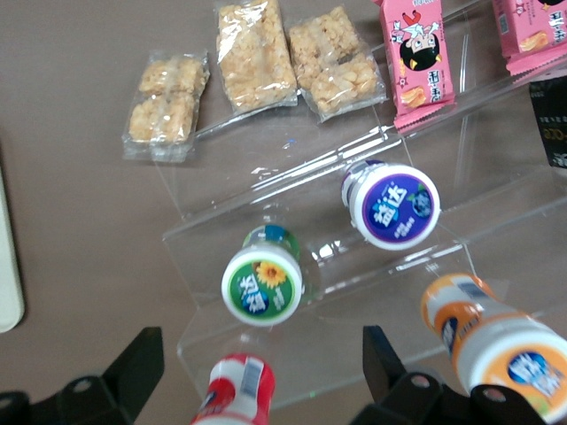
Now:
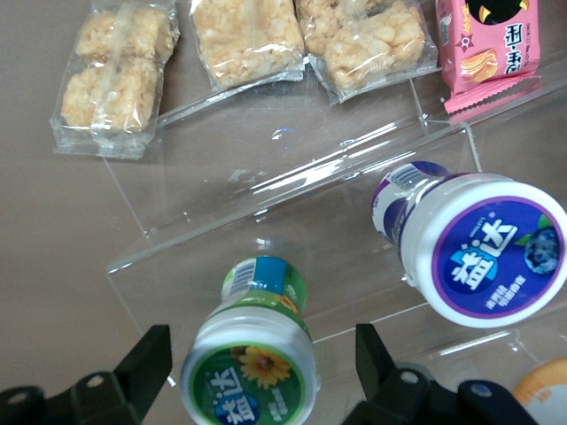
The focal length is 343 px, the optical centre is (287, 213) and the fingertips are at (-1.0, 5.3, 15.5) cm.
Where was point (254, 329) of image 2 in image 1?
[264, 252]
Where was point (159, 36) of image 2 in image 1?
[196, 77]
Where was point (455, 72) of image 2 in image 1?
[397, 101]
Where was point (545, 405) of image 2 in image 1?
[435, 299]
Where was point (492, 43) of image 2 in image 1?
[420, 82]
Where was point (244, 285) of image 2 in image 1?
[257, 237]
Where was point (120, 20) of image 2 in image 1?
[170, 67]
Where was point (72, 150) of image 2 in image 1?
[135, 156]
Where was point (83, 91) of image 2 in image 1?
[144, 116]
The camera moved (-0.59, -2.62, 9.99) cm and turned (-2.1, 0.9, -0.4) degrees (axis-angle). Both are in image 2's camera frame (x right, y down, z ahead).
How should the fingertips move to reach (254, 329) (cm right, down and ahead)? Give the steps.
Match in image 1: (264, 252)
Lens distortion: small
With the camera's turn undone = (264, 252) rotated by (2.1, -0.9, 0.4) degrees = (258, 239)
Disparity in y = 239 - 329 = -90 px
Pixels from centre = 239 - 213 = 26 px
Depth = (focal length × move down - pixels from centre × move ahead) / disparity = (343 × (-2.62) - 26 × 9.99) / (-90) = (-898.66 - 259.74) / (-90) = -1158.4 / (-90) = 12.9 cm
Right of the camera = (x - centre x) × depth / focal length = (254 - 287) × 12.9 / 343 = -1.2 cm
Down from the camera = (y - centre y) × depth / focal length = (329 - 213) × 12.9 / 343 = 4.4 cm
Offset = (right, down, depth) - fingertips = (-1.2, 4.4, 12.9) - (-1.0, 5.3, 15.5) = (-0.2, -0.9, -2.6) cm
Would closing now pinch that exact spot? maybe
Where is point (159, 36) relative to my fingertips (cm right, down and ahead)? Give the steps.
Match in image 1: (196, 77)
Lens distortion: small
With the camera's turn undone = (196, 77) rotated by (2.1, -0.9, 0.4) degrees = (190, 61)
Disparity in x = 190 - 159 = 31 px
Pixels from centre = 190 - 287 = -97 px
Depth = (focal length × move right - pixels from centre × move ahead) / disparity = (343 × (-0.59) - (-97) × 9.99) / 31 = (-202.37 - (-969.03)) / 31 = 766.66 / 31 = 24.7 cm
Right of the camera ≈ -9.4 cm
Down from the camera ≈ -12.9 cm
Offset = (right, down, depth) - fingertips = (-9.4, -12.9, 24.7) - (-1.0, 5.3, 15.5) = (-8.4, -18.2, 9.2) cm
Would closing now pinch that exact spot? no
